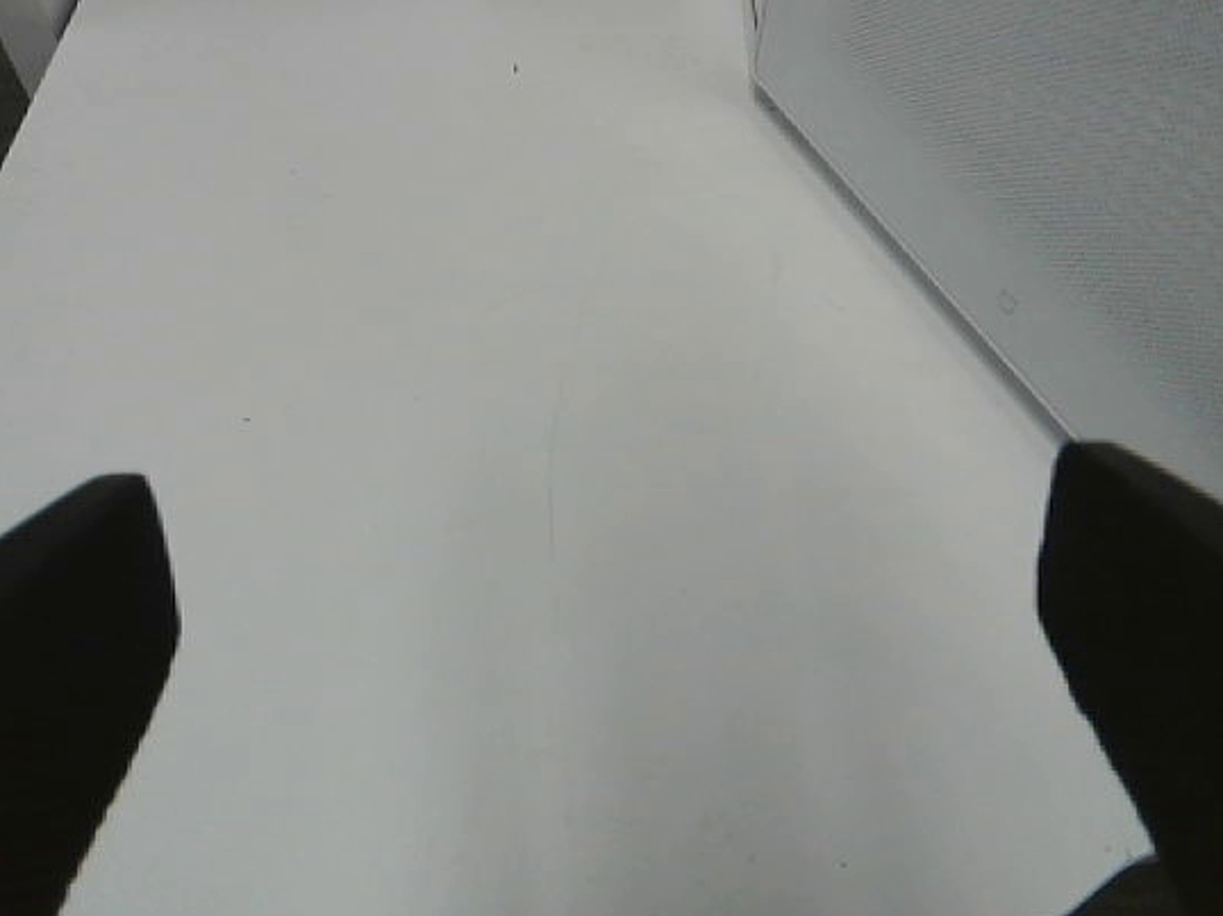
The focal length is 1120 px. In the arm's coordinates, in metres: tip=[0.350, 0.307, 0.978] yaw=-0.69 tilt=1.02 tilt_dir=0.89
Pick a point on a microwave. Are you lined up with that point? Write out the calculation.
Microwave: pixel (1067, 130)
Going straight down, the gripper lands: below the image
Offset right in the image ≈ 0.150 m
Offset up in the image ≈ 0.226 m
Image right, in the arm's axes = (cos(yaw), sin(yaw)) = (cos(-0.69), sin(-0.69)) = (0.771, -0.637)
Image up, in the arm's axes = (-sin(yaw), cos(yaw)) = (0.637, 0.771)
Move = offset right · image right + offset up · image up = 0.150 · (0.771, -0.637) + 0.226 · (0.637, 0.771) = (0.260, 0.079) m
Goal = tip + move = (0.350, 0.307) + (0.260, 0.079) = (0.610, 0.386) m
Distance to move = √(0.260² + 0.079²) = 0.272 m
Lined up (within 0.02 m)? 0.272 ≥ 0.02, so no
